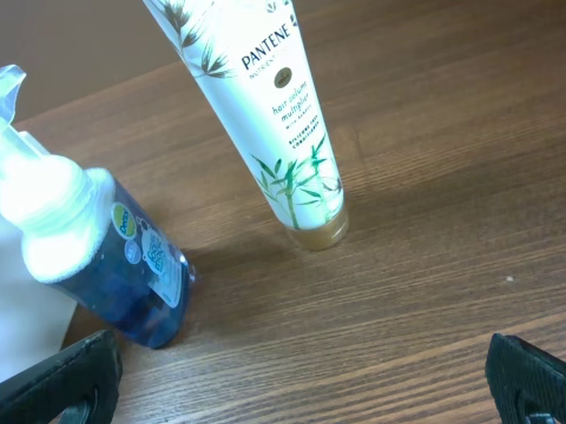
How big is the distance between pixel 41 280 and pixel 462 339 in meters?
0.22

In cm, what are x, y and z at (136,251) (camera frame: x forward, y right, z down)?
(23.2, -8.5, 2.3)

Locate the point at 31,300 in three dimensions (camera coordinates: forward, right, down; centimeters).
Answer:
(27.2, -16.9, 6.0)

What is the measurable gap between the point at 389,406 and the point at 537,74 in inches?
12.01

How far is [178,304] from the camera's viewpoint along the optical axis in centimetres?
26.8

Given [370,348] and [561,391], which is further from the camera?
[370,348]

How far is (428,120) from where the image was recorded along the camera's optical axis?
32.4cm

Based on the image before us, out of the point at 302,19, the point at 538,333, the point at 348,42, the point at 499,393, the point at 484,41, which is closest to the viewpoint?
the point at 499,393

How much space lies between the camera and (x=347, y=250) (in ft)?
0.88

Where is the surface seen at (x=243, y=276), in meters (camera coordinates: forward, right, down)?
(0.284, -0.028, 0.047)

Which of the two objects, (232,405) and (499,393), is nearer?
(499,393)

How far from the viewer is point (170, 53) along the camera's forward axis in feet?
1.89

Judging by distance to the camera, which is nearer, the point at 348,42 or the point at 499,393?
the point at 499,393

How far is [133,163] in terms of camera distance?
1.420 feet

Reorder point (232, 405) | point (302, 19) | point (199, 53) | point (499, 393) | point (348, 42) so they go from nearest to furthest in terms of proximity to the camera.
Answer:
point (499, 393), point (199, 53), point (232, 405), point (348, 42), point (302, 19)

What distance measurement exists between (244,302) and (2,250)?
0.16 m

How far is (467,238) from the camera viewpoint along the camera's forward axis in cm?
24.1

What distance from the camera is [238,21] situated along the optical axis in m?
0.15

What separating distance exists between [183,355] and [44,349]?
98 millimetres

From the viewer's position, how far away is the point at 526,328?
19.6 cm

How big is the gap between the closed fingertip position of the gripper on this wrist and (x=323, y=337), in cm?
14.6

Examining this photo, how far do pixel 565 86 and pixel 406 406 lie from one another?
28.7 cm

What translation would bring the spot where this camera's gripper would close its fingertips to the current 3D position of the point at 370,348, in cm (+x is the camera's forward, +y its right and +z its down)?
(12.4, 4.4, 4.5)

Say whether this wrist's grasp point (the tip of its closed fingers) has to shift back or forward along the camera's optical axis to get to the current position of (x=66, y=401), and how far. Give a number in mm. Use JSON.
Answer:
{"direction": "back", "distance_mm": 17}

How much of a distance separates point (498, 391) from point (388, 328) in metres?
0.14

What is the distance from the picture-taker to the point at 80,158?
0.48 metres

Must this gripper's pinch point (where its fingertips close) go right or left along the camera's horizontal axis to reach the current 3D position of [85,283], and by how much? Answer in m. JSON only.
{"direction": "left", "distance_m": 0.110}
